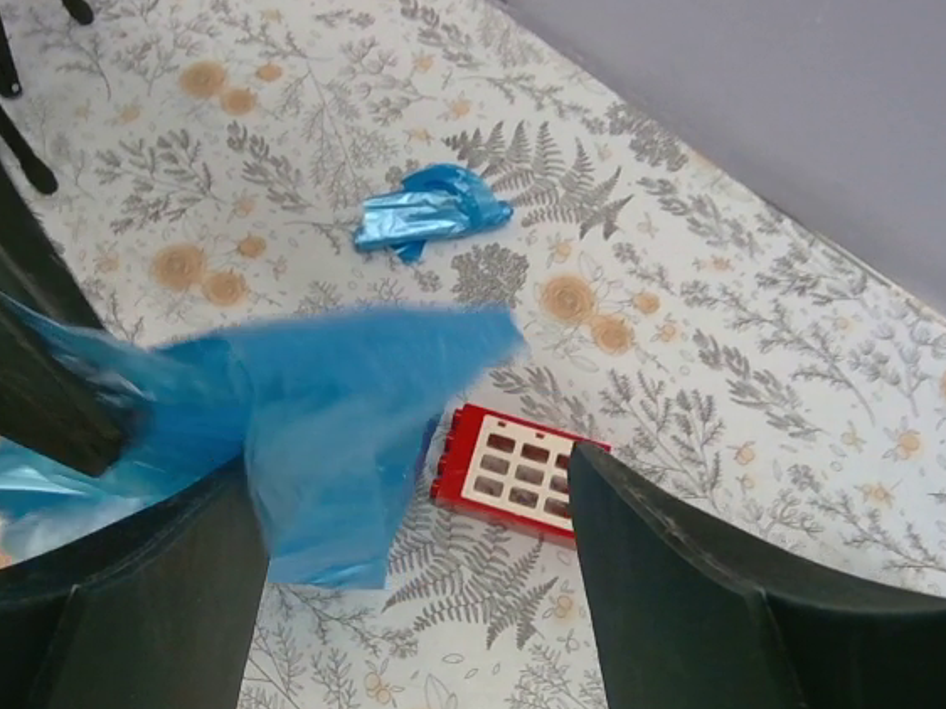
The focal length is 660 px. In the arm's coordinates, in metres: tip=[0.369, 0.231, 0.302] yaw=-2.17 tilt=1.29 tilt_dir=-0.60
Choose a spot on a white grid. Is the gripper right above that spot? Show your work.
White grid: pixel (520, 480)
Spot straight below the gripper: (420, 593)
Offset right in the picture ≈ 0.060 m
Offset up in the picture ≈ 0.063 m
Picture right, in the arm's axes = (cos(yaw), sin(yaw)) = (cos(-2.17), sin(-2.17)) = (-0.564, -0.826)
Picture up, in the arm's axes = (-sin(yaw), cos(yaw)) = (0.826, -0.564)
Move = offset right * picture right + offset up * picture up = 0.060 * (-0.564, -0.826) + 0.063 * (0.826, -0.564) = (0.018, -0.085) m
Goal = tip + move = (0.369, 0.231) + (0.018, -0.085) = (0.387, 0.146) m
Length of the move = sqrt(0.018^2 + (-0.085)^2) = 0.087 m
Lined up (within 0.02 m)? 0.087 >= 0.02, so no
